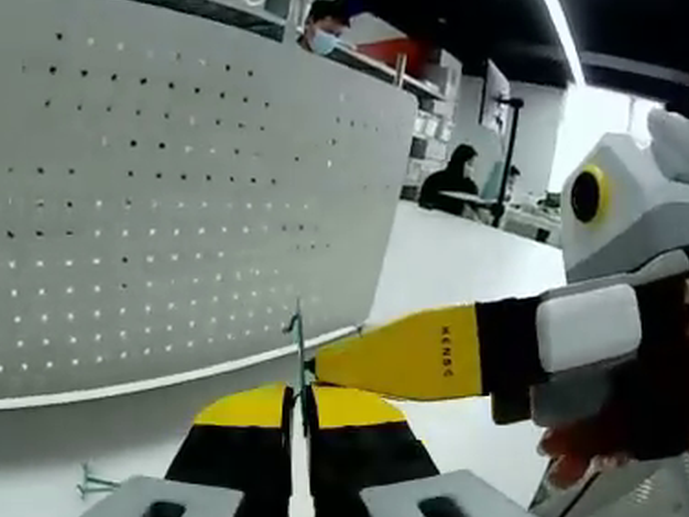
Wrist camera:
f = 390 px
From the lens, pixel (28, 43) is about 17.3 centimeters away.
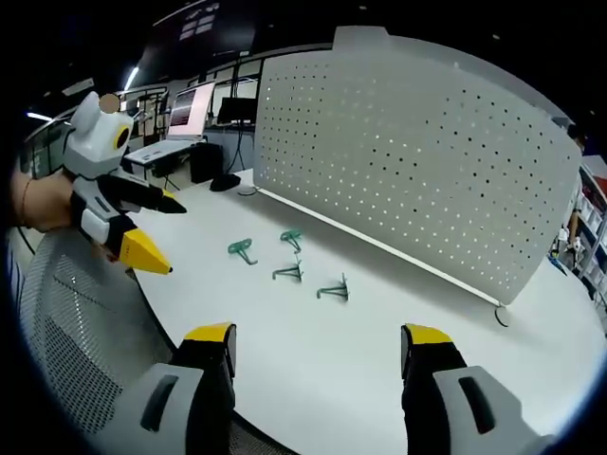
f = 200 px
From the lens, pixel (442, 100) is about 21.6 centimeters away.
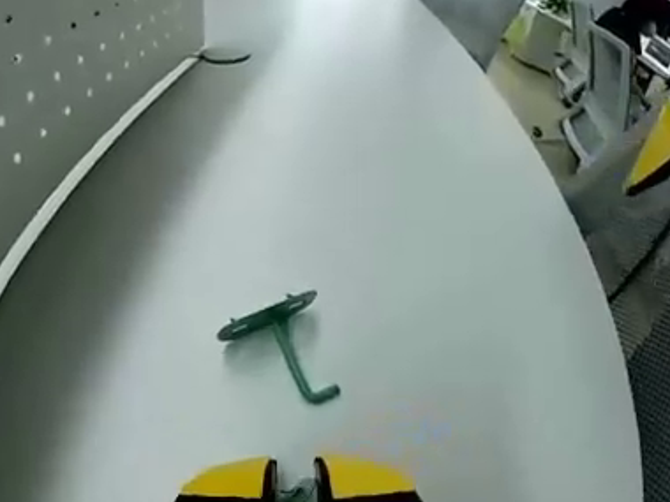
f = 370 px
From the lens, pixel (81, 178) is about 20.9 centimeters away.
